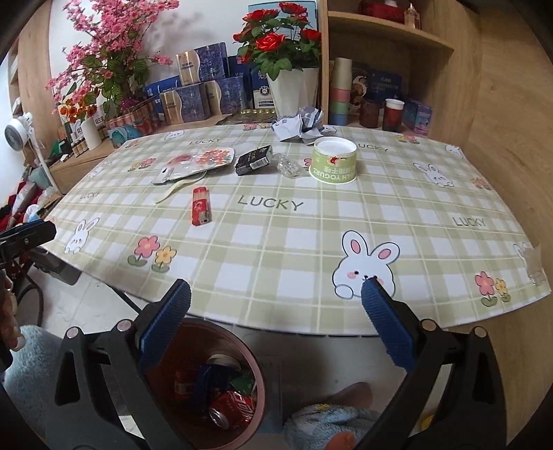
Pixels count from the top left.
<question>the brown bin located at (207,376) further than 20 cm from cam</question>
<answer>Yes.</answer>
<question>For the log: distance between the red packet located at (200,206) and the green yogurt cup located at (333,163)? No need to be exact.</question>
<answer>Approx. 21 cm.</answer>
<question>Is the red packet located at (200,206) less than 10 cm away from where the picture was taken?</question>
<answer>No.</answer>
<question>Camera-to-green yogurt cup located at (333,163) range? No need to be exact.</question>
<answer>Approx. 31 cm.</answer>
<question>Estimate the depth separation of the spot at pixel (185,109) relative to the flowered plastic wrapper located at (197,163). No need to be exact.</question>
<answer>Approx. 37 cm.</answer>
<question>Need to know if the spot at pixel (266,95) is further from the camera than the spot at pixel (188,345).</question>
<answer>Yes.</answer>
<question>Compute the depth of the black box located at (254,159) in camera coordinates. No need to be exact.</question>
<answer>Approx. 34 cm.</answer>
